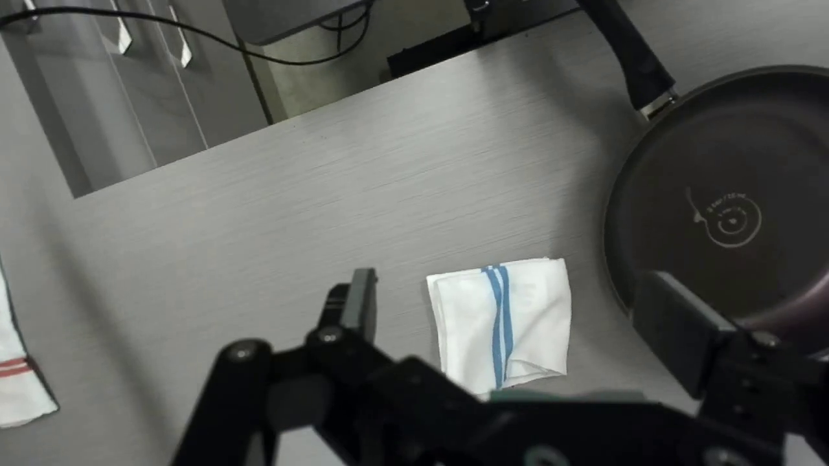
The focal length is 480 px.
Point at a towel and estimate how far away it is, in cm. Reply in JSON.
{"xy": [499, 303], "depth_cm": 58.3}
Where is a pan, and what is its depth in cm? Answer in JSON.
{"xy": [717, 211], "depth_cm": 53.5}
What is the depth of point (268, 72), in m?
1.567
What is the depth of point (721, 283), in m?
0.551
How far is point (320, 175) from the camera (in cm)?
58.5
